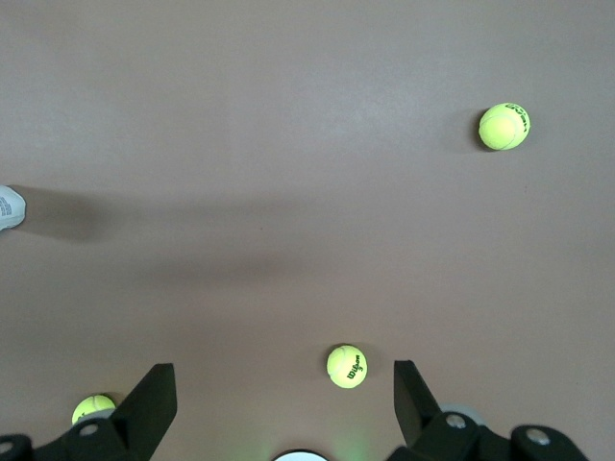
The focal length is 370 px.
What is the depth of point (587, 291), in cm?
63.0
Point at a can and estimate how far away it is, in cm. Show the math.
Position in the image: (9, 206)
Endpoints: (12, 189), (12, 228)
Size in pixels = 228 - 189 = 39 px
True size ≈ 6.1 cm
Distance from the camera = focal length * true size / size in pixels = 370 * 6.1 / 39 = 57.9 cm
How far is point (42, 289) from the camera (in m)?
0.641
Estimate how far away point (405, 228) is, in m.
0.610
